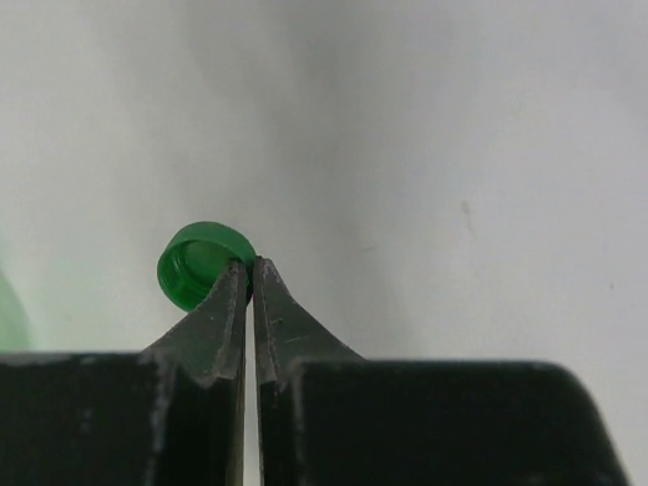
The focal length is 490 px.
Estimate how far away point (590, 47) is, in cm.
16.0
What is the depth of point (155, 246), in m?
0.248
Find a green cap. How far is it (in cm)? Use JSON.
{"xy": [192, 262], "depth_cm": 15.3}
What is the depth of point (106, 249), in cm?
26.1
